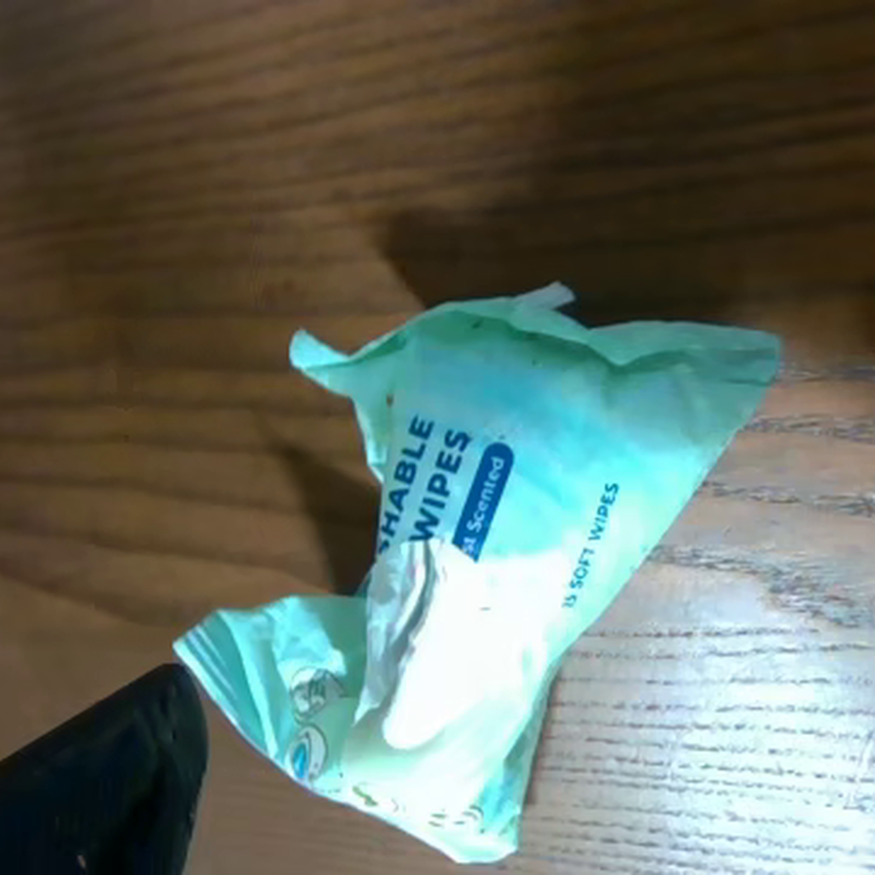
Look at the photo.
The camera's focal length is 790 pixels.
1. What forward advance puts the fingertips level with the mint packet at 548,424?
3.8 cm.
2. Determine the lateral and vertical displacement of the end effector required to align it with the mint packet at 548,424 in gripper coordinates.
Left: 0.1 cm; up: 2.3 cm.
